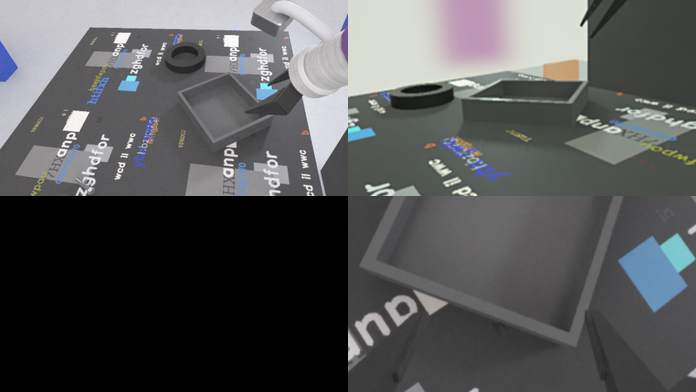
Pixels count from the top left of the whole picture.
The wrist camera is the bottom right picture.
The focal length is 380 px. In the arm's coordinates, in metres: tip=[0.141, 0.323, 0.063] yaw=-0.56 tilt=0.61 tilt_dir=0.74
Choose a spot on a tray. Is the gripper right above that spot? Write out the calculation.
Tray: at (506, 206)
Where the gripper would land, going straight down: (486, 321)
Offset right in the image ~ 0.013 m
Offset up in the image ~ 0.087 m
Image right, in the arm's axes = (cos(yaw), sin(yaw)) = (cos(-0.56), sin(-0.56)) = (0.847, -0.531)
Image up, in the arm's axes = (-sin(yaw), cos(yaw)) = (0.531, 0.847)
Move = offset right * image right + offset up * image up = 0.013 * (0.847, -0.531) + 0.087 * (0.531, 0.847) = (0.057, 0.067) m
Goal = tip + move = (0.141, 0.323) + (0.057, 0.067) = (0.198, 0.390) m
Length of the move = sqrt(0.057**2 + 0.067**2) = 0.088 m
Lined up (within 0.02 m)? 0.088 >= 0.02, so no
